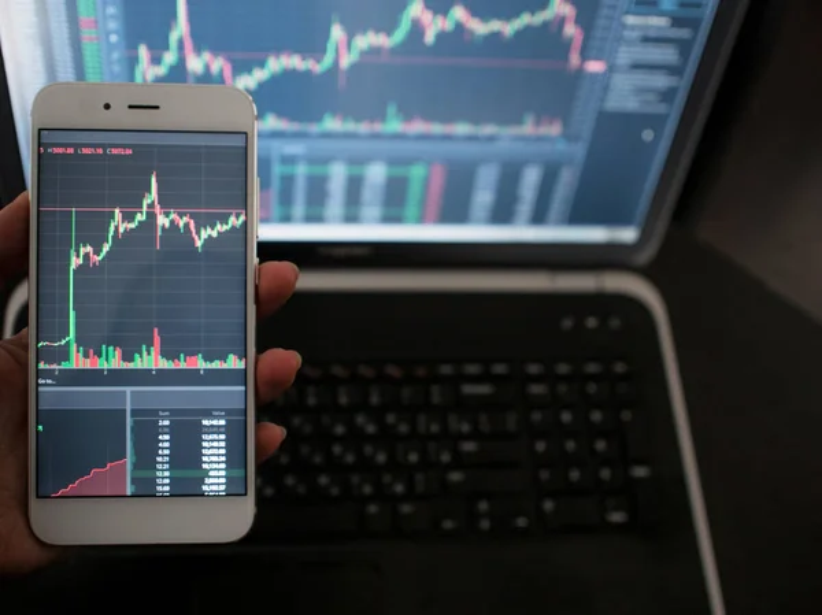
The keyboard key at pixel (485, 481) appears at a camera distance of 72.1 cm.
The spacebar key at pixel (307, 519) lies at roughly 70.8 cm from the camera.
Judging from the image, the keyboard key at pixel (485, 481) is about 4.7 cm long.
